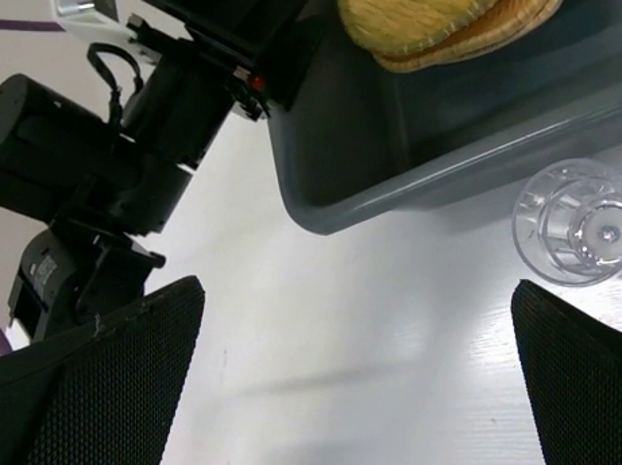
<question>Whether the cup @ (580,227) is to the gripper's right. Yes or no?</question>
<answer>yes</answer>
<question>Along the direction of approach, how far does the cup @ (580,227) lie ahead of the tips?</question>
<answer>18.9 cm</answer>
